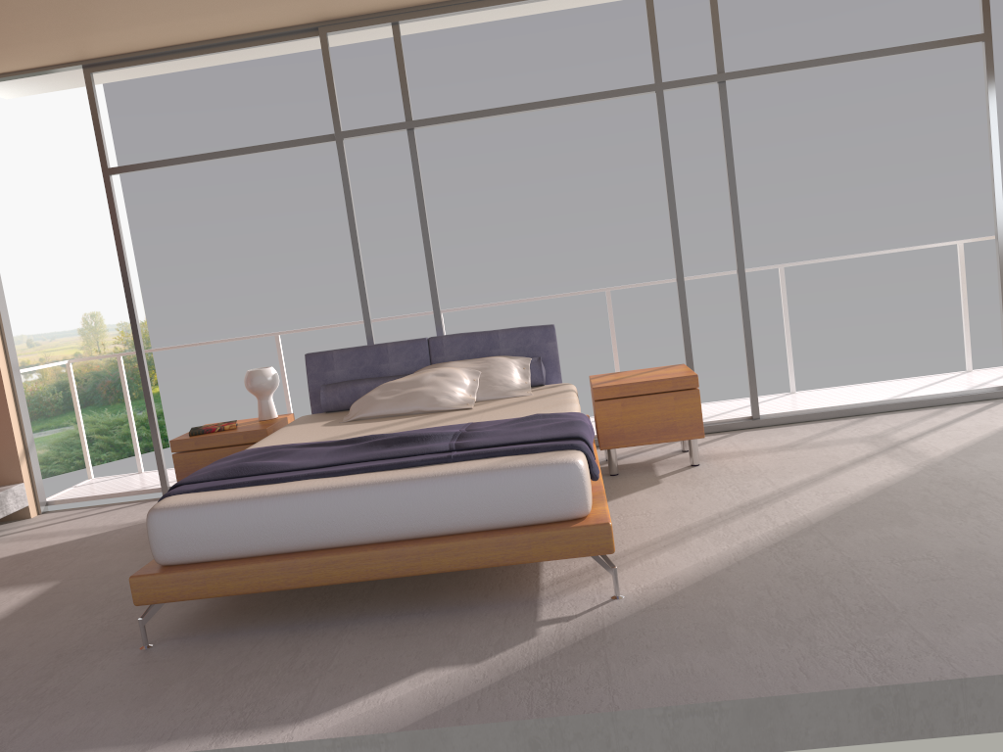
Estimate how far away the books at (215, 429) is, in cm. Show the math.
Endpoints: (188, 432), (237, 424)
Physical size ≈ 32.1 cm
Size in the image = sqrt((237 - 188)^2 + (432 - 424)^2) = 50 px
Focal length ≈ 870 px
Distance = focal length * physical size / size in the image = 870 * 32.1 / 50 = 558.5 cm
